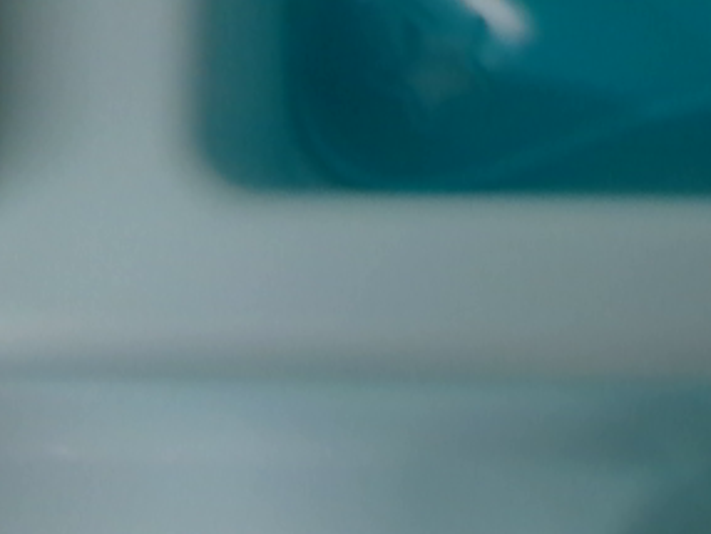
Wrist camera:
<question>So which is further, the sink at x=331, y=522 or point x=257, y=40?</question>
<answer>The sink at x=331, y=522 is more distant.</answer>
<question>What's the range from the camera to point x=575, y=137, in inches?</question>
<answer>6.5 inches, roughly.</answer>
<question>Find the real distance, not the image one, between point x=575, y=137 and the sink at x=331, y=522. (in inches)</question>
<answer>My estimate is 2.6 inches.</answer>
<question>Which one is more in the foreground, point x=498, y=324 or point x=503, y=530?</question>
<answer>Point x=498, y=324 is closest.</answer>
<question>i need the depth for point x=597, y=329
(in inches)</question>
<answer>The depth is 5.4 inches.</answer>
<question>closer one? point x=371, y=13 / point x=515, y=286</question>
<answer>It's point x=515, y=286.</answer>
<question>How far is point x=371, y=13 located from point x=515, y=286, in inches?</question>
<answer>My estimate is 1.8 inches.</answer>
